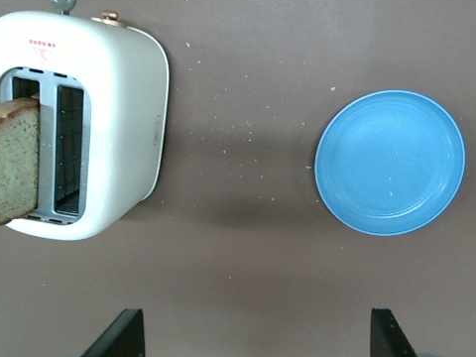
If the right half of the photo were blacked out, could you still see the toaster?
yes

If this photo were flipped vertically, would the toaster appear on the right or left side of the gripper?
left

